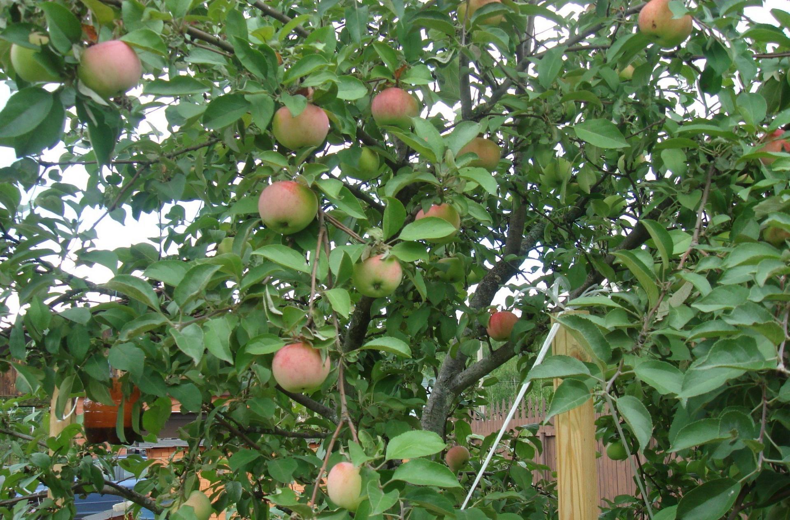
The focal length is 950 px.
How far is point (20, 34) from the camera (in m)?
1.034
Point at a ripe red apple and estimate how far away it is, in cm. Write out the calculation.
Position in the image: (110, 68)
Endpoints: (77, 69), (142, 66)
Apparent size = √((142 − 77)² + (69 − 66)²) = 65 px
Physical size ≈ 7.5 cm
Distance from the camera = focal length × physical size ÷ apparent size = 950 × 7.5 ÷ 65 = 109.6 cm
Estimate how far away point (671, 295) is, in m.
1.224
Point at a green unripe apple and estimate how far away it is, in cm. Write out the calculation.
Position in the image: (30, 61)
Endpoints: (28, 37), (40, 82)
Apparent size = √((40 − 28)² + (82 − 37)²) = 47 px
Physical size ≈ 5.4 cm
Distance from the camera = focal length × physical size ÷ apparent size = 950 × 5.4 ÷ 47 = 109.1 cm
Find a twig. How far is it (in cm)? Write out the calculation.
Position in the image: (698, 216)
Endpoints: (681, 269), (714, 163)
Apparent size = √((714 − 681)² + (269 − 163)²) = 111 px
Physical size ≈ 15.3 cm
Distance from the camera = focal length × physical size ÷ apparent size = 950 × 15.3 ÷ 111 = 130.9 cm
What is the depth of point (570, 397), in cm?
112.1
